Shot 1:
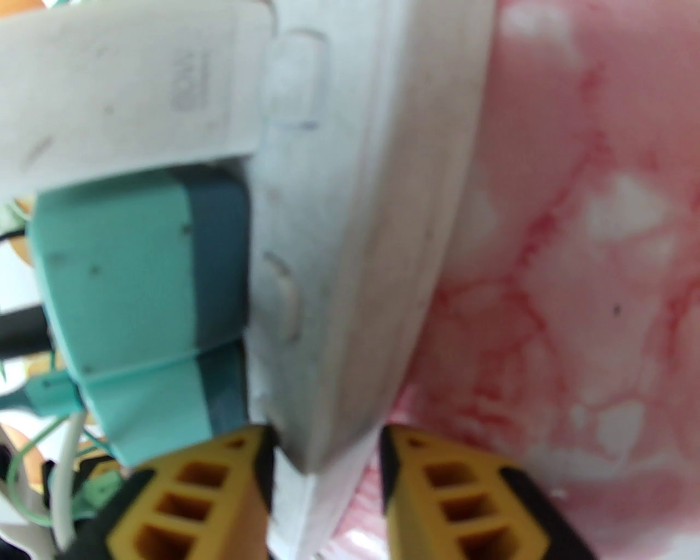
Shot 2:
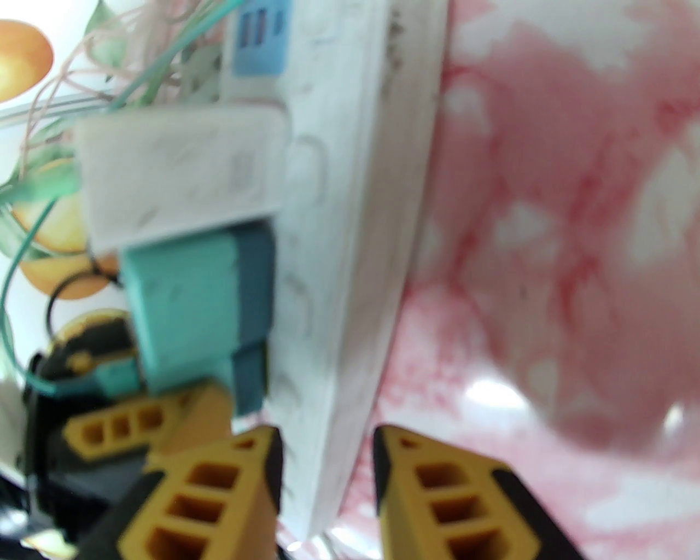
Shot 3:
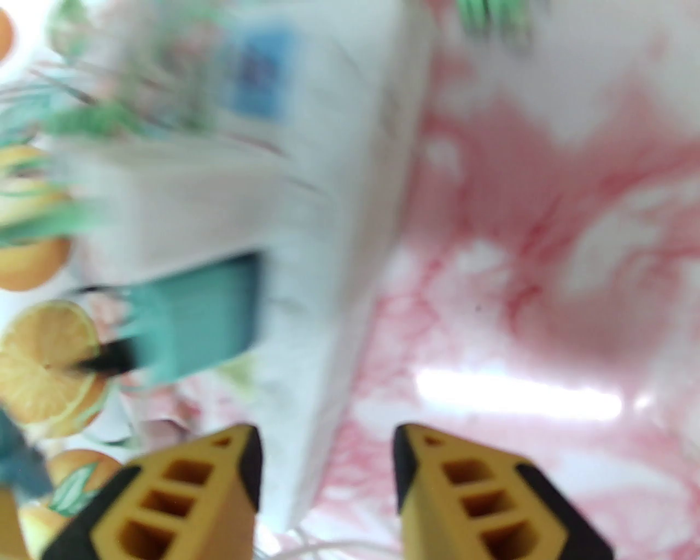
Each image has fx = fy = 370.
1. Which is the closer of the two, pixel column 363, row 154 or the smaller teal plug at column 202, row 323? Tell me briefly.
Pixel column 363, row 154, it seems.
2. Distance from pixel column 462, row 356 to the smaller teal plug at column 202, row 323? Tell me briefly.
Close to 0.090 m.
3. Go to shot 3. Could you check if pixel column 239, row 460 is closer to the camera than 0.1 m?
Yes
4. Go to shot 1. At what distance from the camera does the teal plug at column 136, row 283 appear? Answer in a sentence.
Its depth is about 0.063 m.
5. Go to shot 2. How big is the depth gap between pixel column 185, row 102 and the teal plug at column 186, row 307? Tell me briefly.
0.051 m.
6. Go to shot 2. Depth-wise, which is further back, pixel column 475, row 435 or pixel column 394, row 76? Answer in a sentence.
It's pixel column 475, row 435.
